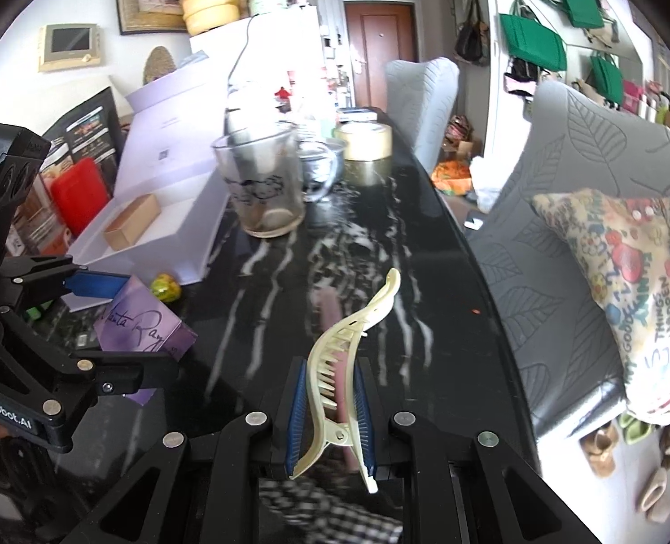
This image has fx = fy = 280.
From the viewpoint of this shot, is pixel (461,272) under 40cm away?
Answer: Yep
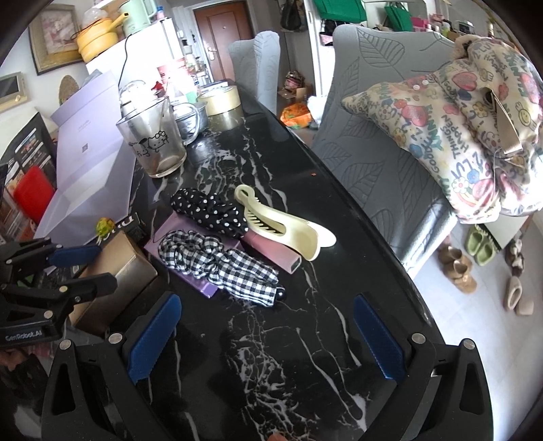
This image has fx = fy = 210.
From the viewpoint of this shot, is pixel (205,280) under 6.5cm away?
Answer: Nope
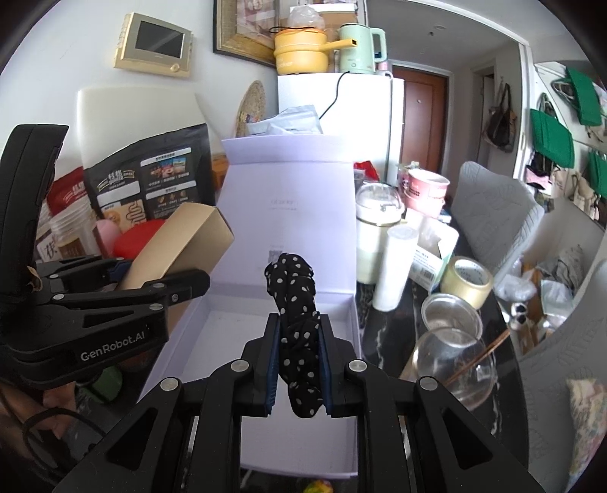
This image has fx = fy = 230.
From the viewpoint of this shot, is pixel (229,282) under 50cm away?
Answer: Yep
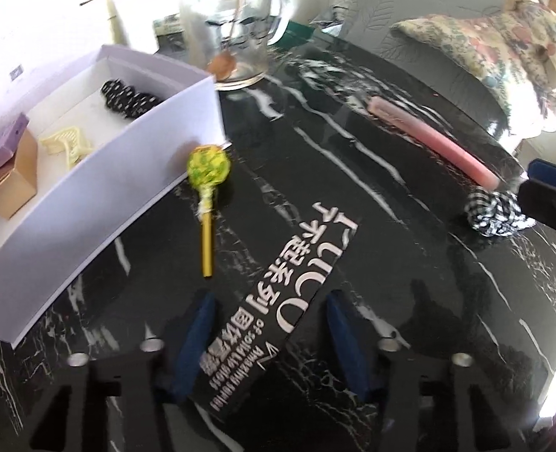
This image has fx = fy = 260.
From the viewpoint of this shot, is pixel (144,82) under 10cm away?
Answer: Nope
